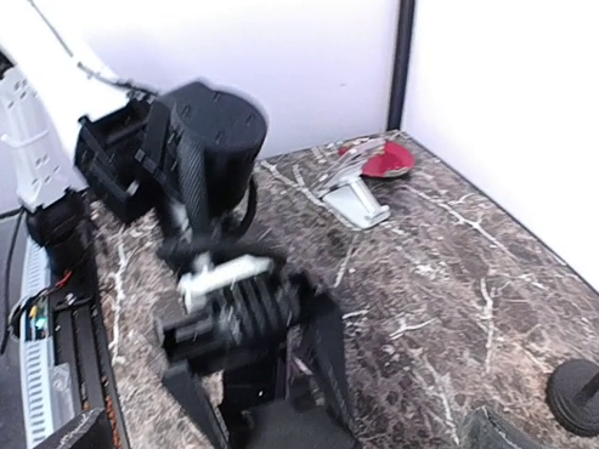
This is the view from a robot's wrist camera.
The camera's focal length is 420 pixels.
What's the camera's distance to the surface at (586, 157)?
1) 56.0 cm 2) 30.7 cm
1

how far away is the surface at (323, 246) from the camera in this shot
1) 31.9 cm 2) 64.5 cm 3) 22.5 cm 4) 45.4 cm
2

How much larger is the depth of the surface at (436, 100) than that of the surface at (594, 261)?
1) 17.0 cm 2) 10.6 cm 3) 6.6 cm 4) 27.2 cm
4

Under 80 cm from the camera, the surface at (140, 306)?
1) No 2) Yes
2

